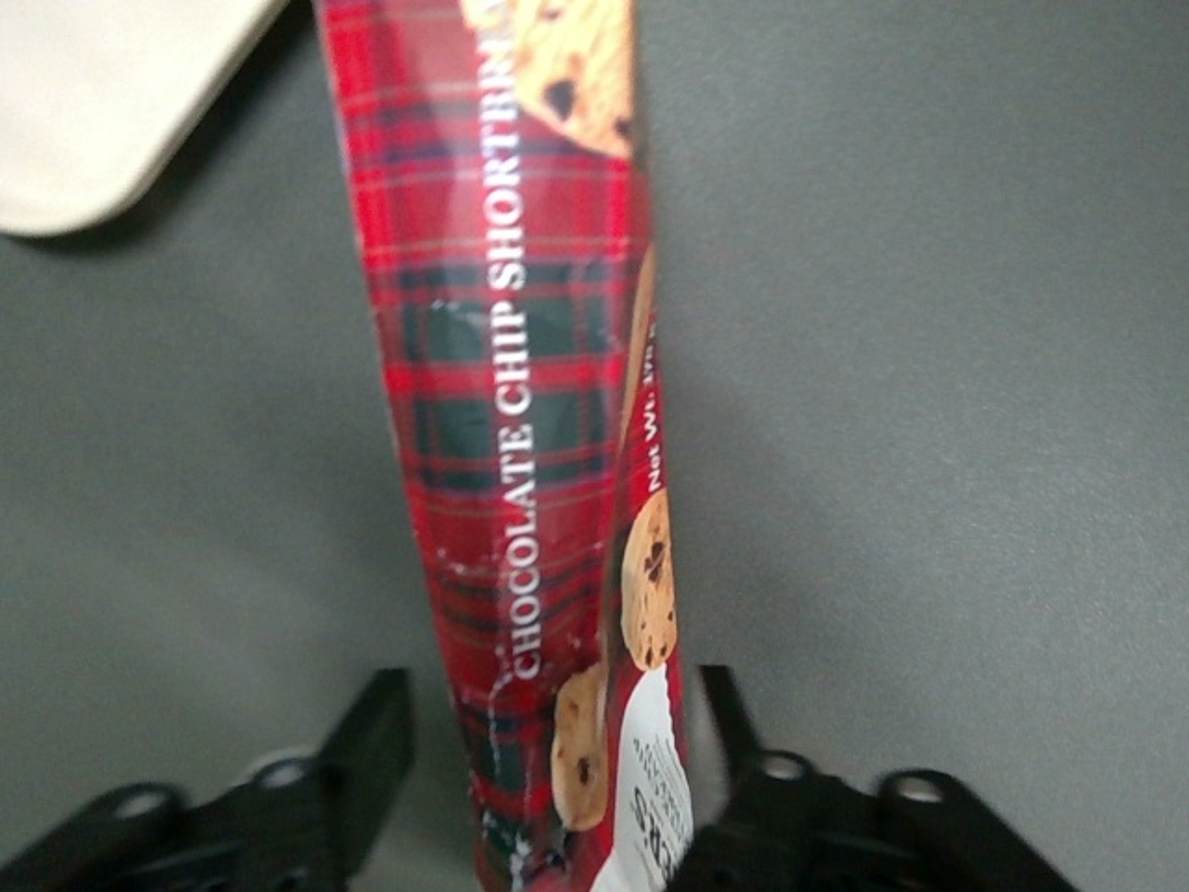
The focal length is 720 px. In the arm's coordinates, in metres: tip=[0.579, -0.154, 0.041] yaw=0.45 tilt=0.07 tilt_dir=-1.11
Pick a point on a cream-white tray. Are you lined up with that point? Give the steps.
Cream-white tray: pixel (93, 93)
Going straight down, the gripper lands at: (546, 686)
Error right in the picture: about -0.104 m
Error up in the picture: about 0.134 m
Picture right, in the arm's axes = (cos(yaw), sin(yaw)) = (cos(0.45), sin(0.45)) = (0.900, 0.435)
Picture up, in the arm's axes = (-sin(yaw), cos(yaw)) = (-0.435, 0.900)
Move = error right * picture right + error up * picture up = -0.104 * (0.900, 0.435) + 0.134 * (-0.435, 0.900) = (-0.152, 0.075) m
Goal = tip + move = (0.579, -0.154) + (-0.152, 0.075) = (0.427, -0.079) m
Distance to move = sqrt((-0.152)^2 + 0.075^2) = 0.169 m
Lined up (within 0.02 m)? 0.169 >= 0.02, so no
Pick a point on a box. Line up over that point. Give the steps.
Box: pixel (521, 370)
Going straight down, the gripper lands at: (546, 686)
Error right in the picture: about 0.003 m
Error up in the picture: about 0.078 m
Picture right, in the arm's axes = (cos(yaw), sin(yaw)) = (cos(0.45), sin(0.45)) = (0.900, 0.435)
Picture up, in the arm's axes = (-sin(yaw), cos(yaw)) = (-0.435, 0.900)
Move = error right * picture right + error up * picture up = 0.003 * (0.900, 0.435) + 0.078 * (-0.435, 0.900) = (-0.031, 0.072) m
Goal = tip + move = (0.579, -0.154) + (-0.031, 0.072) = (0.548, -0.082) m
Distance to move = sqrt((-0.031)^2 + 0.072^2) = 0.078 m
Lined up already (within 0.02 m)? 0.078 >= 0.02, so no
